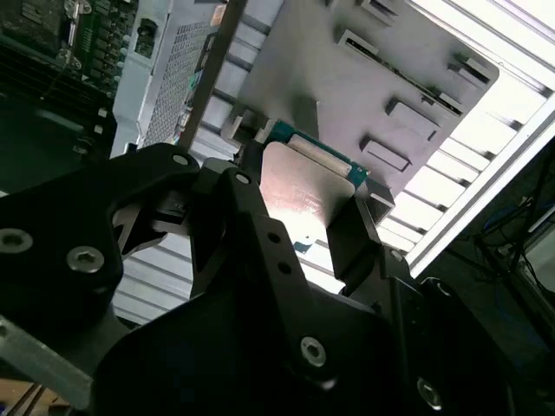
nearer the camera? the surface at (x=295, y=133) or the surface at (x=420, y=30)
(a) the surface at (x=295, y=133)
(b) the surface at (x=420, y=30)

(a)

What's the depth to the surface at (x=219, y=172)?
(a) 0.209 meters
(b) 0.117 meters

(b)

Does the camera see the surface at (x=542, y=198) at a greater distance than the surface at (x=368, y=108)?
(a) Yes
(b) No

(a)

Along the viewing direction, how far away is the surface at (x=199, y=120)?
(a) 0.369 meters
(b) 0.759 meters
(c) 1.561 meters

(a)

